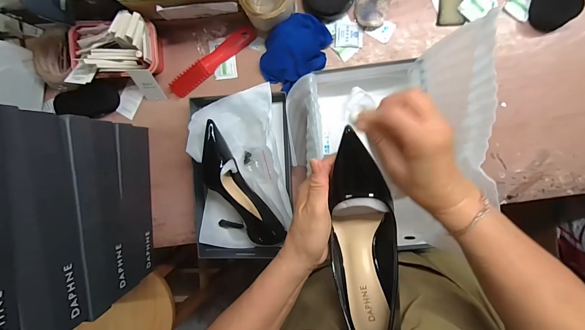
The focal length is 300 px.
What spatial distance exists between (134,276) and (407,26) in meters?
0.668

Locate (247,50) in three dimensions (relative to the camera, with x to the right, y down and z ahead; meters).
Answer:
(-0.086, -0.219, 0.584)

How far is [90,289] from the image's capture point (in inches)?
17.49

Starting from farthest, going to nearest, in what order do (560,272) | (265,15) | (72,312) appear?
1. (265,15)
2. (72,312)
3. (560,272)

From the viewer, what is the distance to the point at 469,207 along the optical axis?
0.951 ft

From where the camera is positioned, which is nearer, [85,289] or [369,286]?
[369,286]

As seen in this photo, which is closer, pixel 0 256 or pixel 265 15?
pixel 0 256

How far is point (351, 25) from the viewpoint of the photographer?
552 mm

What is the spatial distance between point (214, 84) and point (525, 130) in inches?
22.75

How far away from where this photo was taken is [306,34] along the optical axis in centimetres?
52.4

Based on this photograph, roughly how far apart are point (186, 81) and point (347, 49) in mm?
312

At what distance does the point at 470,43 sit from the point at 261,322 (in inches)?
16.24

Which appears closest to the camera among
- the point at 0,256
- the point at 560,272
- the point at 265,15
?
the point at 560,272

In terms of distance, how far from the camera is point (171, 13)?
52.3 cm

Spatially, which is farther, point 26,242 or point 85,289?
point 85,289

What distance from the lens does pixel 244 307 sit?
1.103 feet

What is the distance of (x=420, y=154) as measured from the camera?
10.57 inches

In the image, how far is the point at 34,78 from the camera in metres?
0.594

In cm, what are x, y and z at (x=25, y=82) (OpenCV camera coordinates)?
(-50.8, -15.6, 58.0)

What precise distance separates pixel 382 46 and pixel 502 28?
0.661ft

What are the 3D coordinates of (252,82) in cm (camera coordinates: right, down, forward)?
(-7.7, -15.9, 58.9)

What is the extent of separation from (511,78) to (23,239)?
760 millimetres

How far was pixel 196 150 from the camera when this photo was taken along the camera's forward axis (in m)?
0.534
